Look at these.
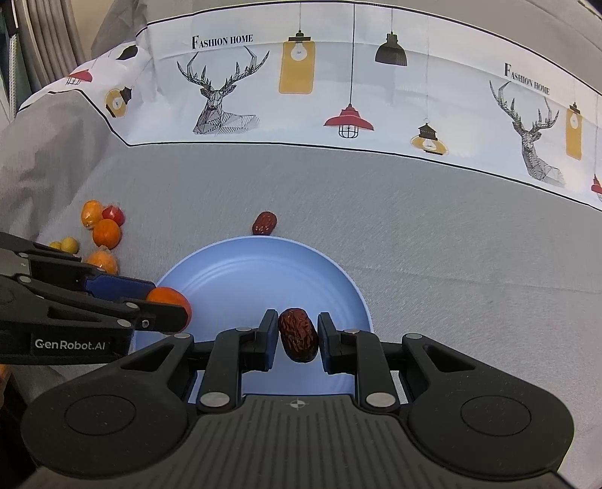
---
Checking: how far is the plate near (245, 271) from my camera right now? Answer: 10.6 in.
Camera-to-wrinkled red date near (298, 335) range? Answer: 5.0 in.
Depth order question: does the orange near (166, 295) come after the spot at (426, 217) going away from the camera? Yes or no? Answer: No.
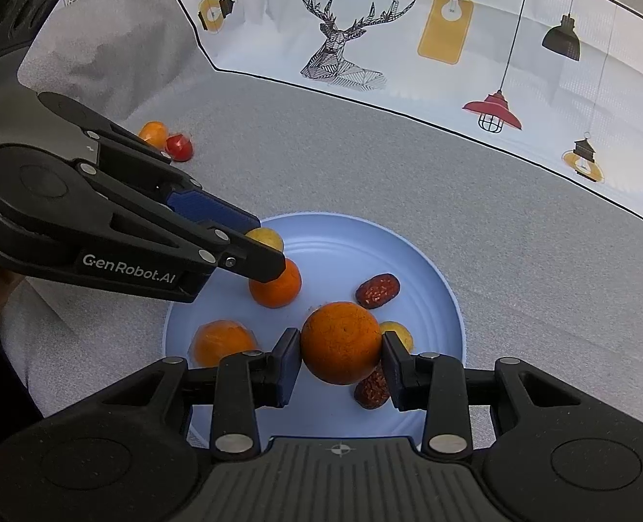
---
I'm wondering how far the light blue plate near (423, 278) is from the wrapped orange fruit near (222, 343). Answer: 5.8 in.
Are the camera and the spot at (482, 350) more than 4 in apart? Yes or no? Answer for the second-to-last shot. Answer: Yes.
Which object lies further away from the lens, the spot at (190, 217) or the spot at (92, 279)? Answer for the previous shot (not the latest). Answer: The spot at (190, 217).
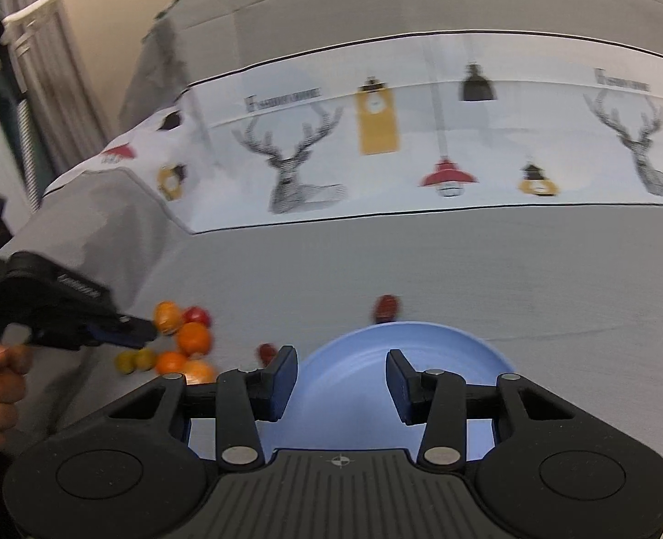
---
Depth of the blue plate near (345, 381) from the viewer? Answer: 10.8 in.
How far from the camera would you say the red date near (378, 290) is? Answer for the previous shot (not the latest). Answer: 9.9 in.
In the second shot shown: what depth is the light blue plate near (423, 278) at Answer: 10.1 in.
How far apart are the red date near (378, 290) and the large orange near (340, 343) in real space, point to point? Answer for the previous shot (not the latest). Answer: 4.9 in.
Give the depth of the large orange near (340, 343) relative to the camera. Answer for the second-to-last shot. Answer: 5.2 in.
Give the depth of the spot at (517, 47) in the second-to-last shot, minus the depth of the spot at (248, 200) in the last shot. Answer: -7.0 in.
